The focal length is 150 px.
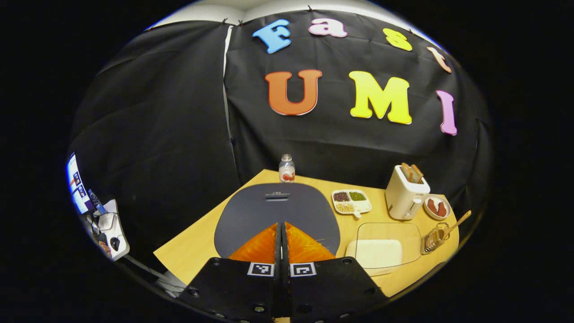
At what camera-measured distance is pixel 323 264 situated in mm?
63

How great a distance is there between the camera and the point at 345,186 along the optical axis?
59.7cm

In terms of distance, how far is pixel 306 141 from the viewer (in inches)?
28.46

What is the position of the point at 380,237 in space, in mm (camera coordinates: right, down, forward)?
(275, 252, 295)

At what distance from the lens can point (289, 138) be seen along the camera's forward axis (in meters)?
0.755

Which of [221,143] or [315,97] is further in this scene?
[221,143]

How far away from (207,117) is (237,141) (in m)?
0.281

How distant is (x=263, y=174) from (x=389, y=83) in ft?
2.744

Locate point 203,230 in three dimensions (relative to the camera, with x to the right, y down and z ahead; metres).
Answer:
(-0.268, 0.255, 0.361)

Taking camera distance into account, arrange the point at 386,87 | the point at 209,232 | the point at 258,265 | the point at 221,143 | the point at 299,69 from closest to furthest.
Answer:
the point at 258,265 → the point at 209,232 → the point at 386,87 → the point at 299,69 → the point at 221,143

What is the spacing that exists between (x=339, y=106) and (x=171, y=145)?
35.11 inches

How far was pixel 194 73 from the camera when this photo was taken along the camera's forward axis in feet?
1.781

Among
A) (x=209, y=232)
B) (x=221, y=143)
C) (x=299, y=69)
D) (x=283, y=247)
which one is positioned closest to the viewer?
(x=283, y=247)

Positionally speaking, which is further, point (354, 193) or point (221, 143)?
point (221, 143)

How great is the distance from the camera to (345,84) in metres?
0.559

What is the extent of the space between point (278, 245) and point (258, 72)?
35.24 inches

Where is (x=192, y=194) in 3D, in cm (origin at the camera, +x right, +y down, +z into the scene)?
(-57.7, 22.7, 72.6)

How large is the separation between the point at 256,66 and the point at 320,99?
0.453 metres

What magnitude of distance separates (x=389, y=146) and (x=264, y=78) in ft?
2.571

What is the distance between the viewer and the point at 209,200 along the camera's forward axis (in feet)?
2.752

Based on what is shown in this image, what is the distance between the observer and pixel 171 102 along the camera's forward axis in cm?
51.1

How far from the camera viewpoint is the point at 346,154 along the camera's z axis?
0.667 metres
